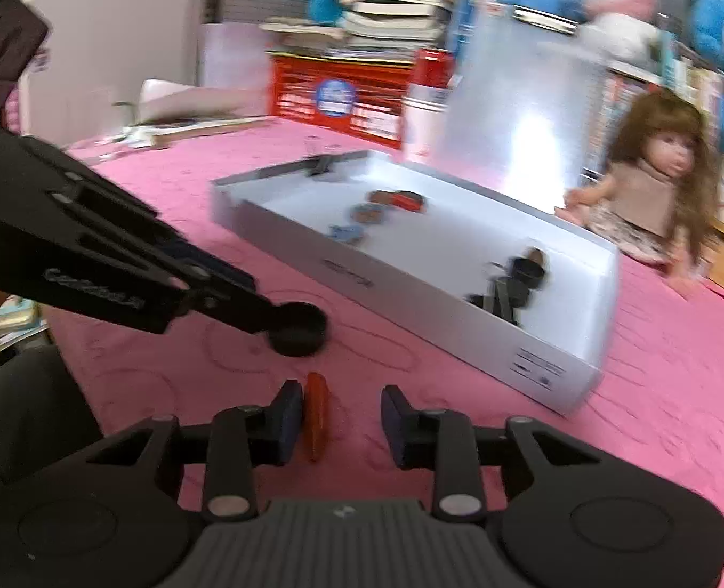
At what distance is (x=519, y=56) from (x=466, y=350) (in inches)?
20.18

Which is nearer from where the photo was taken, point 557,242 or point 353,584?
point 353,584

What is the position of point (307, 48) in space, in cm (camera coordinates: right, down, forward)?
(-10.7, -51.0, 70.9)

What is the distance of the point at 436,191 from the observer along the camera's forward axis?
0.425m

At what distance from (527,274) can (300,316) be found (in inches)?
7.36

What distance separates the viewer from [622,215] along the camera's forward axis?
1.422ft

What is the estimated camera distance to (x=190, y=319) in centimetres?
21.2

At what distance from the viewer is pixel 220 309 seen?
162 mm

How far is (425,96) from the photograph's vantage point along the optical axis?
21.18 inches

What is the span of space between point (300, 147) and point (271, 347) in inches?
17.88

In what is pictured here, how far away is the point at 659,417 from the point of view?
194 millimetres

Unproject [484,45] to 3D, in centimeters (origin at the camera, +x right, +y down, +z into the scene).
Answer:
(19.4, -38.4, 50.7)

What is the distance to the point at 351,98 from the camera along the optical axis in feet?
2.270

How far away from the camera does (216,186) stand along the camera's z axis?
292 mm

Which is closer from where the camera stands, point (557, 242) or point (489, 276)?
point (489, 276)

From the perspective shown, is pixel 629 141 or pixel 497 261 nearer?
pixel 497 261

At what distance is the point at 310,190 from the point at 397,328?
21.6 centimetres

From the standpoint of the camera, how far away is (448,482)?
64 millimetres

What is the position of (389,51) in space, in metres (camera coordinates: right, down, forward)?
(0.051, -0.411, 0.587)

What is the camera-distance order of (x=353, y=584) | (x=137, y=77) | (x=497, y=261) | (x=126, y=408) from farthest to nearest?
1. (x=137, y=77)
2. (x=497, y=261)
3. (x=126, y=408)
4. (x=353, y=584)

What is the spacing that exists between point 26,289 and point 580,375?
8.83 inches

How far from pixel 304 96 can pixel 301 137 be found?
186 mm

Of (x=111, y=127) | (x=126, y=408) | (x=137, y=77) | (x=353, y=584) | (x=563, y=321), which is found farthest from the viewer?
(x=137, y=77)
